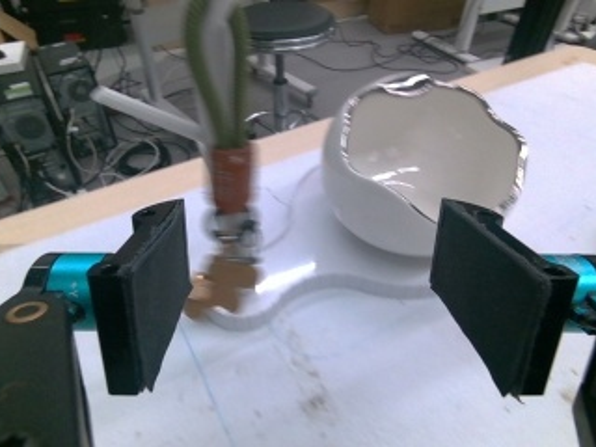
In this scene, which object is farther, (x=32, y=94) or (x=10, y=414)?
(x=32, y=94)

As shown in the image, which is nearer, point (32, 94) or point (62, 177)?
point (32, 94)

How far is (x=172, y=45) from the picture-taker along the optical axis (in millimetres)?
2292

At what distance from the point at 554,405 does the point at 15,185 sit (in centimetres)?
158.3

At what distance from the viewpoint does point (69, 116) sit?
135.5cm

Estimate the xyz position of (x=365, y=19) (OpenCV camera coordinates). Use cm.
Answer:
(45.2, -136.9, 273.1)

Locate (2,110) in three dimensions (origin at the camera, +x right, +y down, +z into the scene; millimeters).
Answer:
(-864, -330, 1129)

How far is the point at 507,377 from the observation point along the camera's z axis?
82 millimetres

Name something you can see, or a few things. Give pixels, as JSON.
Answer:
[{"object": "small keyring charm", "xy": [226, 243]}]

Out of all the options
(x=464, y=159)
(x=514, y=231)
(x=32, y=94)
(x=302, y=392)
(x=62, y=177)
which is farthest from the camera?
(x=62, y=177)

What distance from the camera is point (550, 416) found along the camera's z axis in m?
0.237

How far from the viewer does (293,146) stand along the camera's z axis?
454 mm

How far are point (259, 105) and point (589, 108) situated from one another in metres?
1.512

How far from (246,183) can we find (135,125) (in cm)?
166.1

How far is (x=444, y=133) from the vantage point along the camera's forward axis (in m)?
0.324

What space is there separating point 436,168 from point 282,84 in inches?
41.85

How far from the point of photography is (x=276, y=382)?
0.807 feet

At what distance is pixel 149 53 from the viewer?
5.293 ft
